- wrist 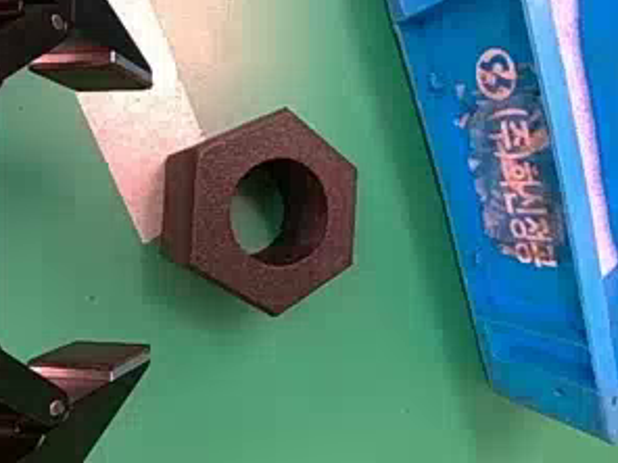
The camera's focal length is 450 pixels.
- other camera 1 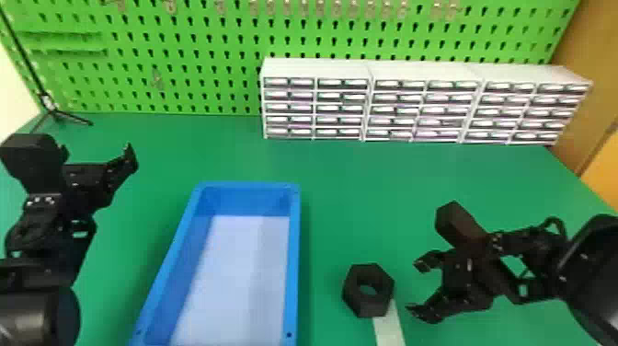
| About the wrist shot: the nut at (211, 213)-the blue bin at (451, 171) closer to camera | nut |
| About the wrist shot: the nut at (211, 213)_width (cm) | 9.7 |
